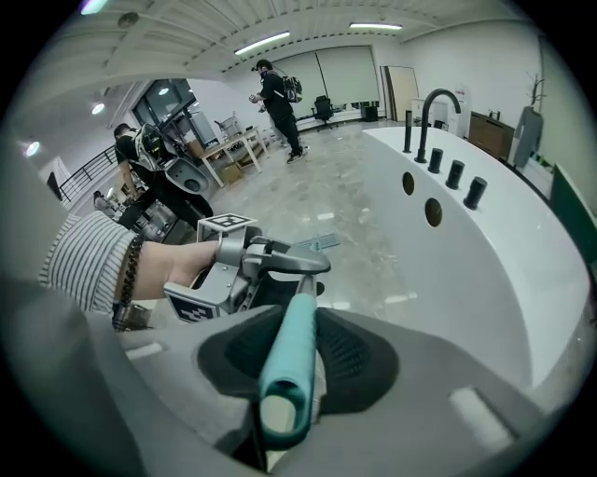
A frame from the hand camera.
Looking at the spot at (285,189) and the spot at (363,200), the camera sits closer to the spot at (363,200).
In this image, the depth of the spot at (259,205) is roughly 1.66 m.
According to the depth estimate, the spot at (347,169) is 1.67 m from the camera.
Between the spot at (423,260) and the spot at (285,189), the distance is 1.60 m.
